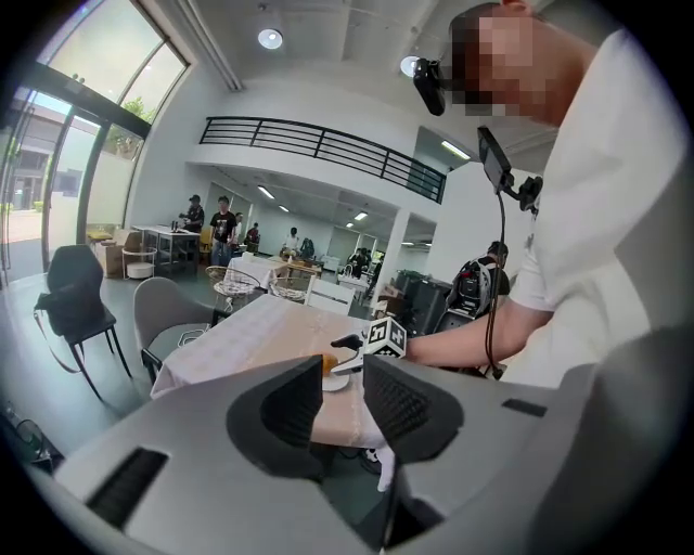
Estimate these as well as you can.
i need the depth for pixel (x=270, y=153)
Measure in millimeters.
It's 2753 millimeters away.
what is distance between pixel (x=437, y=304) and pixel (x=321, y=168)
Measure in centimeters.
323.7 centimeters
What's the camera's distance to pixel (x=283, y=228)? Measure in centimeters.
Maybe 592.9 centimeters.
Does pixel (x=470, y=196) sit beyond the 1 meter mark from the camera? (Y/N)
Y
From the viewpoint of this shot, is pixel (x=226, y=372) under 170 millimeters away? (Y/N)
N
